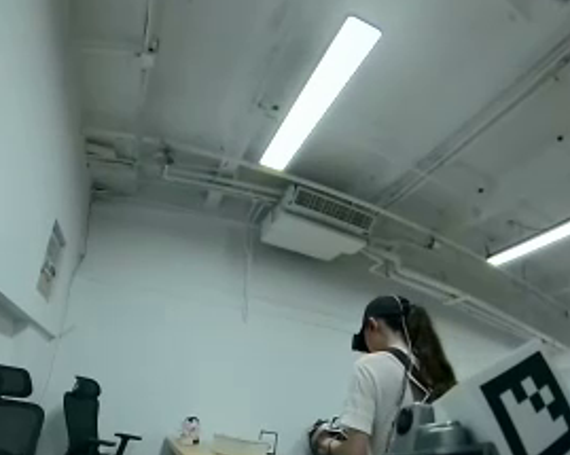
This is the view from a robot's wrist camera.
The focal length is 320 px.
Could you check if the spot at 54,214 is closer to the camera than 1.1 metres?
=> no
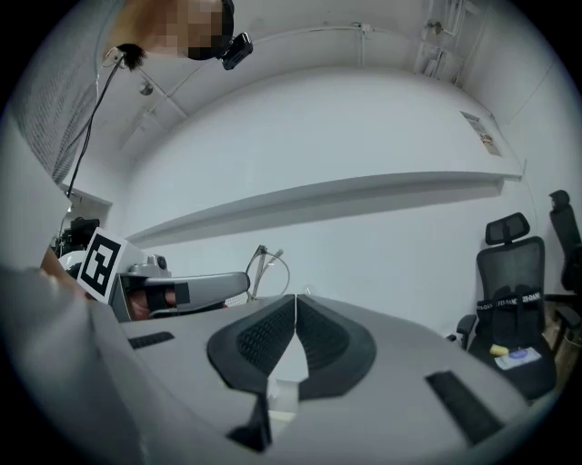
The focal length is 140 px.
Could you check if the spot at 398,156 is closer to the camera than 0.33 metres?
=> no
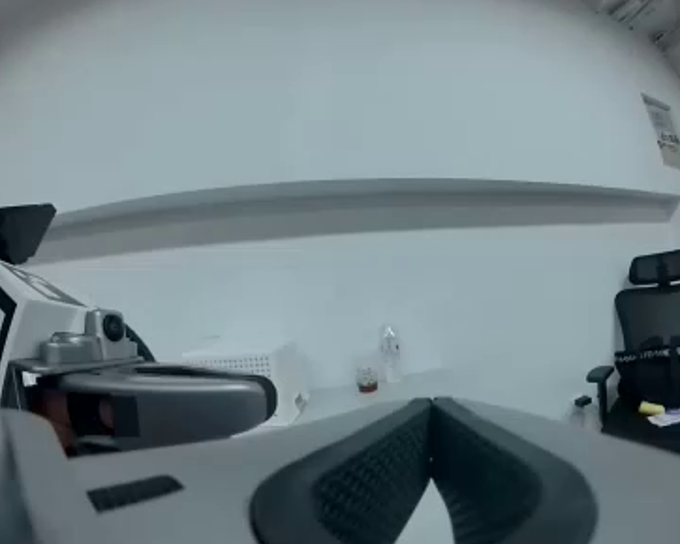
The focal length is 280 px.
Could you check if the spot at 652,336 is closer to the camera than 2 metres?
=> yes
